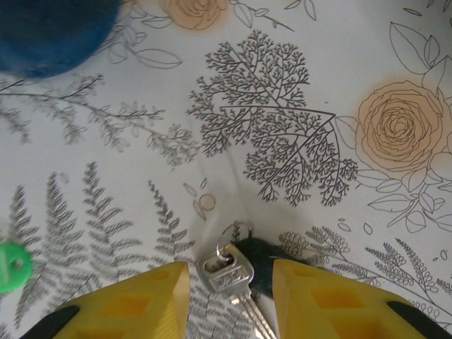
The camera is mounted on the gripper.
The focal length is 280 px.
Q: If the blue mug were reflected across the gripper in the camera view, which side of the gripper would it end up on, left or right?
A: right
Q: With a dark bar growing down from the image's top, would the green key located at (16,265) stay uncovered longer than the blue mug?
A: yes
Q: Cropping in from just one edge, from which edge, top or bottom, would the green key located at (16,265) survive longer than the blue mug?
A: top
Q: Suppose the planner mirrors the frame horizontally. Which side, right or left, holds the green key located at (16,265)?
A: right
